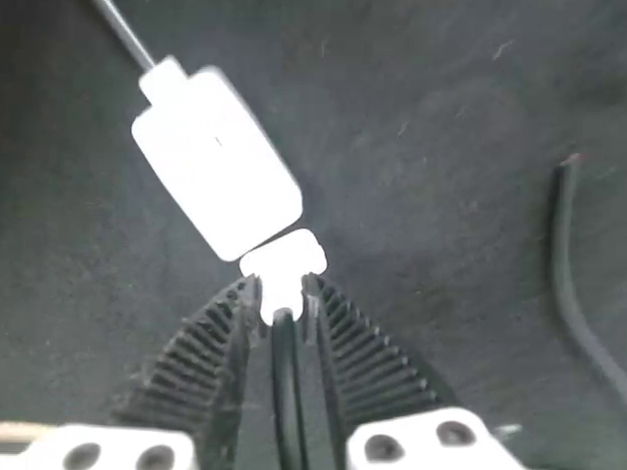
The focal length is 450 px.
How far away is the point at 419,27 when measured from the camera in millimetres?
135

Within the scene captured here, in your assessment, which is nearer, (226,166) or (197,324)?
(197,324)

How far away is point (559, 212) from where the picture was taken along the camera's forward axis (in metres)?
0.162

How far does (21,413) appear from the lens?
183mm

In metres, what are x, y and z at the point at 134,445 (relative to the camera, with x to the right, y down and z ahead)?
(-0.028, 0.033, 0.073)

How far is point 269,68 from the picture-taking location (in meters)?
0.137

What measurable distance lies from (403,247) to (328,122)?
0.052m

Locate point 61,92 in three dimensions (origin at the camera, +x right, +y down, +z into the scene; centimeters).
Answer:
(-7.6, -4.3, 13.7)

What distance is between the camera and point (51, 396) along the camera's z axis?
0.180m

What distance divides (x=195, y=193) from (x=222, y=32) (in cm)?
4.8

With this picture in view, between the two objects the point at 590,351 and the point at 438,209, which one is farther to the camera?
the point at 590,351

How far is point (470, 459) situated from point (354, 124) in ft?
0.335

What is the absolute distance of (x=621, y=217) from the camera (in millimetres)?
164

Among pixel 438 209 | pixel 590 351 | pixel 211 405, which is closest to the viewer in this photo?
pixel 211 405

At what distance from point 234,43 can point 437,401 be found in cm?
11.0

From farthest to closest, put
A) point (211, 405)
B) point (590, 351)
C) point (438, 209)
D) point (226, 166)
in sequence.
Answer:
point (590, 351) > point (438, 209) > point (226, 166) > point (211, 405)

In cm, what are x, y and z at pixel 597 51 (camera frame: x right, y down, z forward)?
(8.8, -5.7, 14.1)

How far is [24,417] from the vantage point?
0.184 meters

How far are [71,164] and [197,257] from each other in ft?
0.164

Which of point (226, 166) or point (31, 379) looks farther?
point (31, 379)

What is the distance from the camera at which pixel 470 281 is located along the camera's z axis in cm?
17.0

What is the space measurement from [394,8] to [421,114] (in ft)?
0.106

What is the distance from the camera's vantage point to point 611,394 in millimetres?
195
